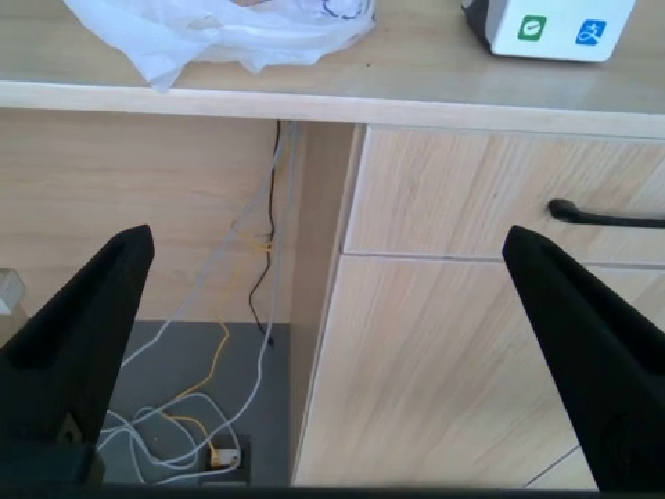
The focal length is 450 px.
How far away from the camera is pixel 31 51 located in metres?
0.335

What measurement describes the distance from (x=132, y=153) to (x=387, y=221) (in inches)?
27.10

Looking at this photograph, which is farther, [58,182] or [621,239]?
[58,182]

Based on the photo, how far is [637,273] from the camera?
1.563ft

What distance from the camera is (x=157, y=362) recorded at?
3.973 feet

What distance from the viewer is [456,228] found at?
418mm

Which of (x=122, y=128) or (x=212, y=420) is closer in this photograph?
(x=122, y=128)

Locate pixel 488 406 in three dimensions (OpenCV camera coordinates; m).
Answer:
(0.218, 0.222, 0.670)

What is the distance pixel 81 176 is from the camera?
944 mm

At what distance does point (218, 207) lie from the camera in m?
1.012

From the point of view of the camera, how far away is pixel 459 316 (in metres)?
0.512

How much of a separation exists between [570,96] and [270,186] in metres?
0.687

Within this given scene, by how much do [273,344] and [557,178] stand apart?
1003 mm

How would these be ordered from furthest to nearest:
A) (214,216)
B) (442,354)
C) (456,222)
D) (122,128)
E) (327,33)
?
(214,216), (122,128), (442,354), (456,222), (327,33)

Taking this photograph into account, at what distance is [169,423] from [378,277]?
2.893ft

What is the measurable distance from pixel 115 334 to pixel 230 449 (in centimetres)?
109.8

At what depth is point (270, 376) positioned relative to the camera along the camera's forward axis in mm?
1215

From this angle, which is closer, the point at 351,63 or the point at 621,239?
the point at 351,63

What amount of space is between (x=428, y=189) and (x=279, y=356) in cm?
95.5

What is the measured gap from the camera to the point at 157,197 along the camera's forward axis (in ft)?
3.239

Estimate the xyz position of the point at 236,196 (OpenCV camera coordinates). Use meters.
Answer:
(-0.205, -0.112, 0.994)

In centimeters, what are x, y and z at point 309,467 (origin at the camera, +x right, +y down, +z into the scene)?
(-4.0, 38.4, 81.4)

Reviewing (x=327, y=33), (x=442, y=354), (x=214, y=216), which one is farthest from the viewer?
(x=214, y=216)
